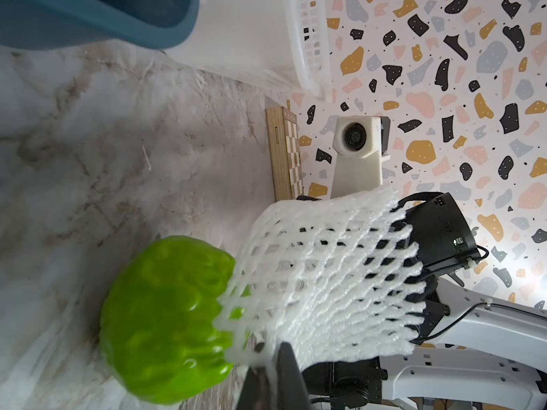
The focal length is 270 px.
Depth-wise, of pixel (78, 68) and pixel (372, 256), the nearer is pixel (372, 256).
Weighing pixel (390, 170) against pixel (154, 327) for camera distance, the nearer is pixel (154, 327).
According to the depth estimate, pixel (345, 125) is 22.2 cm from the camera.
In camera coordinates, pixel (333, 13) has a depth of 59.6 cm.
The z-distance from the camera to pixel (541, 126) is 56.4 cm.
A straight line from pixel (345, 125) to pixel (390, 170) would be 48.0 cm long.
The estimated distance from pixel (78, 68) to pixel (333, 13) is 61.8 cm.
